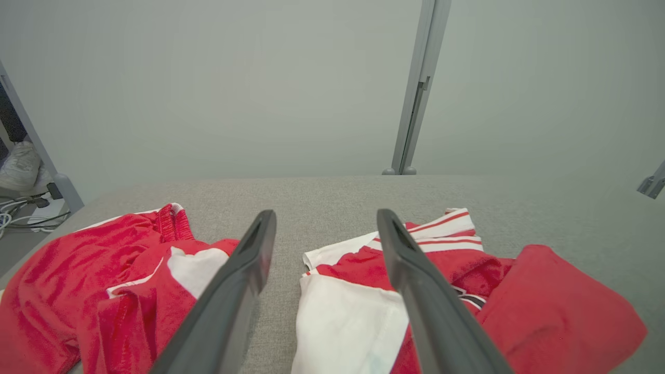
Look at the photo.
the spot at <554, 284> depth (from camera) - 18.7 cm.
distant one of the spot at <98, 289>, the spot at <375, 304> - The spot at <98, 289>.
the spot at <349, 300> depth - 18.4 cm.
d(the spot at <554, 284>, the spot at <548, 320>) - 3.6 cm.
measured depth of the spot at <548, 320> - 16.5 cm.
